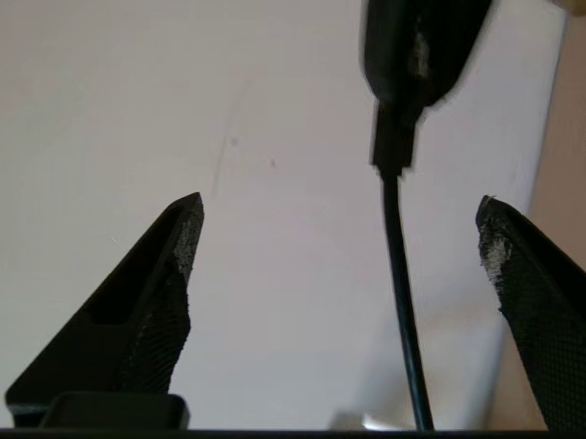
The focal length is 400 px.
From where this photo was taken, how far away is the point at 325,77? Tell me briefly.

Looks like 0.470 m.

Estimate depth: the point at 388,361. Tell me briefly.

I'd say 0.442 m.

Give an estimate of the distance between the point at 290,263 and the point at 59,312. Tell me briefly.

~0.229 m

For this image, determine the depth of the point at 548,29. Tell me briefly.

About 0.554 m.

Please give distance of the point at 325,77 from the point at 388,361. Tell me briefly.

Best guess: 0.337 m.

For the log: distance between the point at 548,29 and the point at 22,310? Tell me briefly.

Estimated: 0.737 m.

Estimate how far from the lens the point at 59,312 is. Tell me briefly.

About 0.382 m.

